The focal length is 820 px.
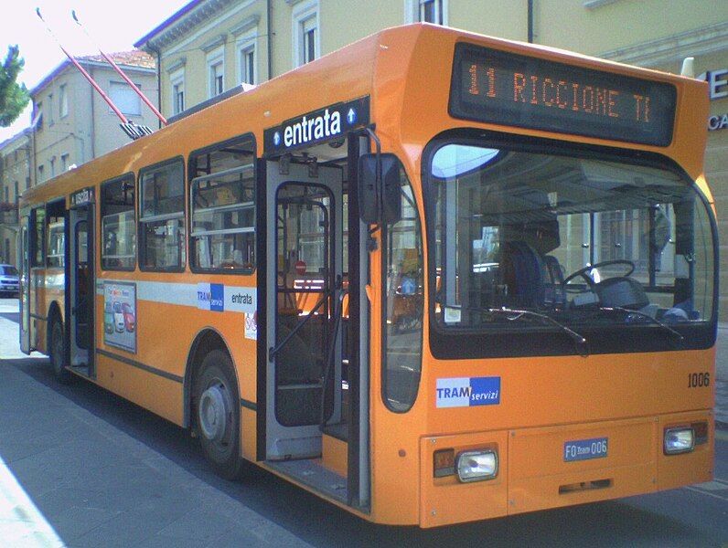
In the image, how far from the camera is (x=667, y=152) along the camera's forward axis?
4.93m

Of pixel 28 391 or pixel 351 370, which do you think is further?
pixel 28 391

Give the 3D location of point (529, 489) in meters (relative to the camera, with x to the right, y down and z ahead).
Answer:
(0.87, 1.14, 4.32)

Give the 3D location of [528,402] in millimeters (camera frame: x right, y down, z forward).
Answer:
(871, 682, 4340)

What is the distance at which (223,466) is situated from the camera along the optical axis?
20.2ft

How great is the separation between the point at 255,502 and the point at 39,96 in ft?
142

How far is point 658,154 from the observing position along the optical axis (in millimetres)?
4898

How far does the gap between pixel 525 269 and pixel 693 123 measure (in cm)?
161

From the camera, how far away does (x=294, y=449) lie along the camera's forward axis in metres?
5.56

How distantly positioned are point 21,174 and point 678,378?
164 ft

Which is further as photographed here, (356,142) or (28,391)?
(28,391)

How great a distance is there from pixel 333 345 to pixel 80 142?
120 ft

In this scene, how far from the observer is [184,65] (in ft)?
86.4

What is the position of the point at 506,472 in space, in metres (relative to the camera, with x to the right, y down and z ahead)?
(0.74, 1.03, 4.25)

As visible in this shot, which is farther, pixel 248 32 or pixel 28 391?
pixel 248 32

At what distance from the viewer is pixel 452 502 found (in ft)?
13.5

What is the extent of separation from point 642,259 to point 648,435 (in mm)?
1022

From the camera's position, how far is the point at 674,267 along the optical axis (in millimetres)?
4945

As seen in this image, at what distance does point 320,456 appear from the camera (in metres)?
5.52

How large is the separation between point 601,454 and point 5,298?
1517 inches

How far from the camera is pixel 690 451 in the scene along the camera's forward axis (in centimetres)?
489

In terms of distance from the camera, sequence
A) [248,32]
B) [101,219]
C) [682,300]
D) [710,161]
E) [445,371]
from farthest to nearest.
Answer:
[248,32]
[710,161]
[101,219]
[682,300]
[445,371]

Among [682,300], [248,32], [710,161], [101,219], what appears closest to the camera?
[682,300]
